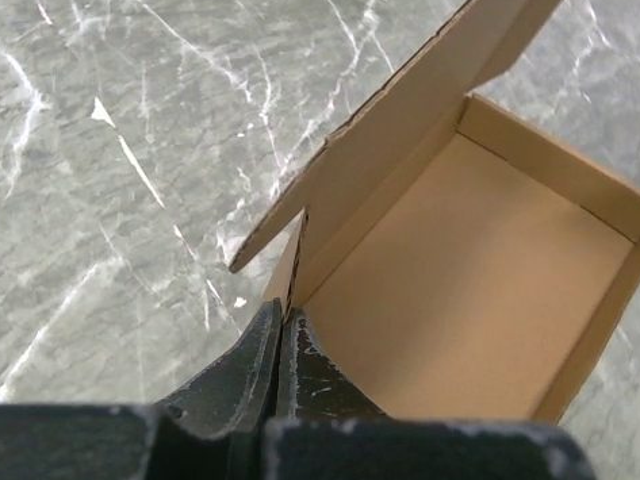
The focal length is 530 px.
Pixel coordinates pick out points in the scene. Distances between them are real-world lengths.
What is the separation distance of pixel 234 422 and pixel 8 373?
221mm

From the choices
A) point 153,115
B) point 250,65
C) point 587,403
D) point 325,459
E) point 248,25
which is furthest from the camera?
point 248,25

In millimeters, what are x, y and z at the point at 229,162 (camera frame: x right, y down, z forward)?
(-57, -48, 332)

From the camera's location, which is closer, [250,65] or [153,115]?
[153,115]

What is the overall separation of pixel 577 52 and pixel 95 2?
395 millimetres

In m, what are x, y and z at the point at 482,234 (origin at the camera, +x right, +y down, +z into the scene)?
(0.096, -0.003, 0.316)

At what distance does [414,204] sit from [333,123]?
88 millimetres

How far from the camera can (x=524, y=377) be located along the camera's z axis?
276 millimetres

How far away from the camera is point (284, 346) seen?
0.11 metres

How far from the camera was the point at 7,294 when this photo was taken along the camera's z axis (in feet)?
0.86

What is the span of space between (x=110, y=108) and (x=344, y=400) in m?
0.31

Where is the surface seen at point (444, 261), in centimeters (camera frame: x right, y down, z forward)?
(7.1, 1.3, 30.4)

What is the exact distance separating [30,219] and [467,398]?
0.25 m

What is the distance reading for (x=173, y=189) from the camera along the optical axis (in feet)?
1.03

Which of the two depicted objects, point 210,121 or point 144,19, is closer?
point 210,121

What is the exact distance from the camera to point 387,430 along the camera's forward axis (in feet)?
0.11

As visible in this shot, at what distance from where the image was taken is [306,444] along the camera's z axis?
3.2 cm

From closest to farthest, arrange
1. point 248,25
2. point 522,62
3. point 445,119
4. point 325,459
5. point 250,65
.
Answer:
point 325,459 < point 445,119 < point 250,65 < point 248,25 < point 522,62

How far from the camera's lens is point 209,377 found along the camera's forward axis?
0.09 meters

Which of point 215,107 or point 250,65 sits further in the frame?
point 250,65

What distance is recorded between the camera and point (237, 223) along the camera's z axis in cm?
30.9

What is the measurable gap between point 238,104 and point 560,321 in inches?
9.56

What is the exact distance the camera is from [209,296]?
0.28 metres
